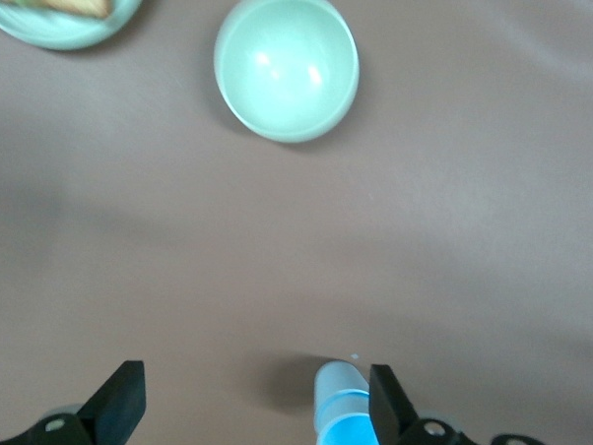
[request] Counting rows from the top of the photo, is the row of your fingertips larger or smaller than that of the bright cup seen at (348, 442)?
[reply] smaller
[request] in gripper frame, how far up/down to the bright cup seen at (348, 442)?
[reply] 173 millimeters down
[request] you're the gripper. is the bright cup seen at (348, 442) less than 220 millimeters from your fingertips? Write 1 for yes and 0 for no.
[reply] 0
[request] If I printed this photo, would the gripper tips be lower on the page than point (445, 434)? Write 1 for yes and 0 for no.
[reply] 0
